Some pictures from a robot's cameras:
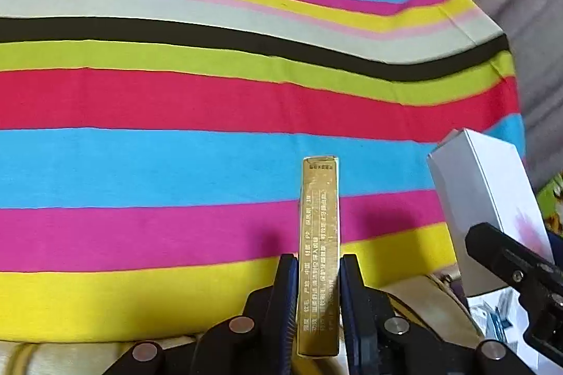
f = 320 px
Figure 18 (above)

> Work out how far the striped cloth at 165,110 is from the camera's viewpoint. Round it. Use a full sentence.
From the lens, the striped cloth at 165,110 is about 24 centimetres away.
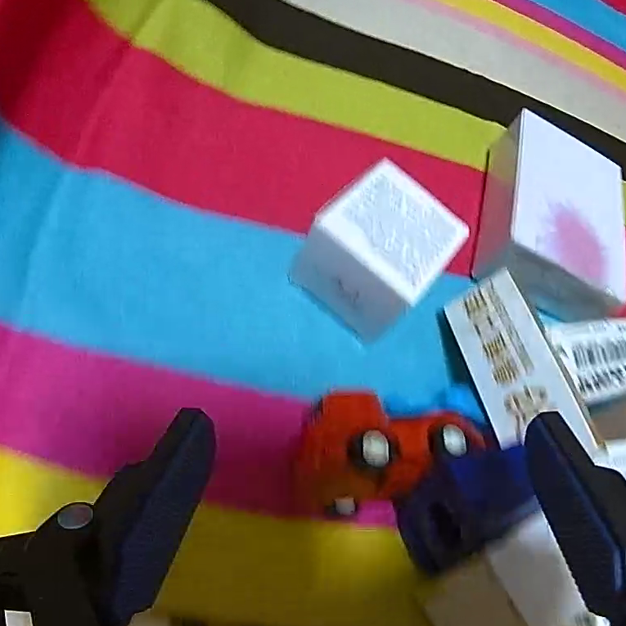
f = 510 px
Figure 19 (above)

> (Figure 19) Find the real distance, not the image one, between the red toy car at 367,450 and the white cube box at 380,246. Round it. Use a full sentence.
The 3D distance between the red toy car at 367,450 and the white cube box at 380,246 comes to 6 centimetres.
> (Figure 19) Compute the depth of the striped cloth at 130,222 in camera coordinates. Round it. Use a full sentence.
Along the camera's viewing axis, the striped cloth at 130,222 is 17 centimetres out.
